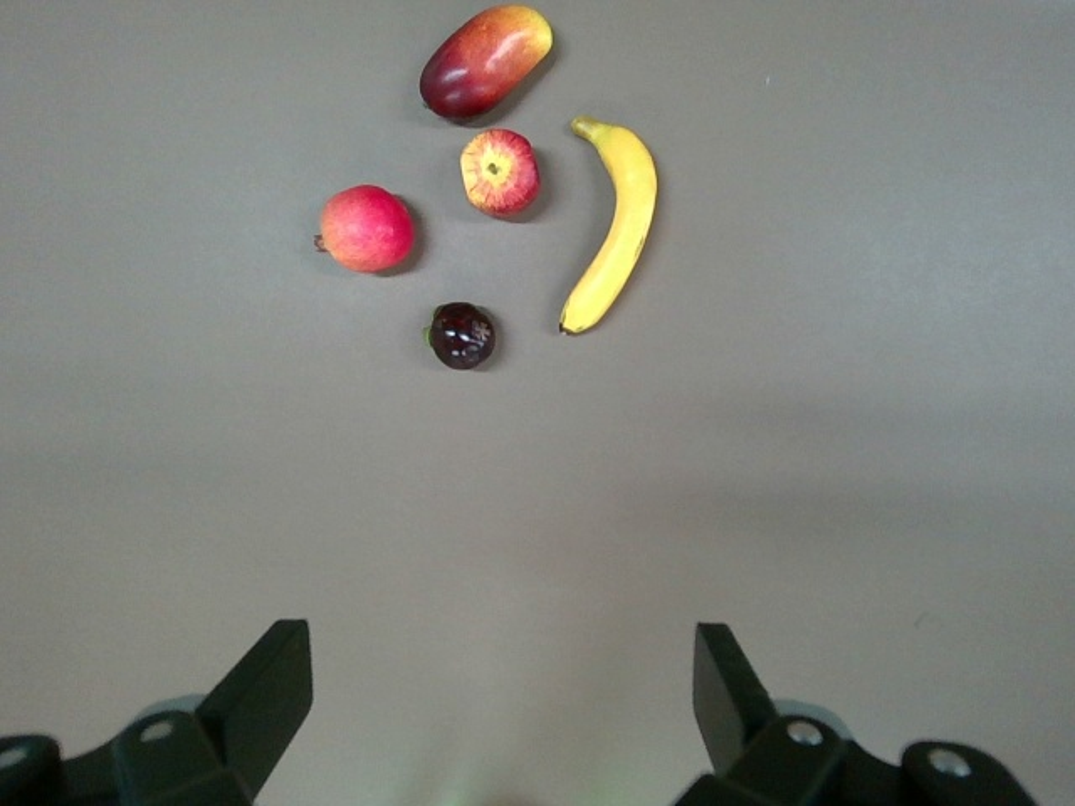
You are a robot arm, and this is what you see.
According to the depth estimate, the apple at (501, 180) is 21.3 inches from the camera.
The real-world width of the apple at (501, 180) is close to 2.5 inches.
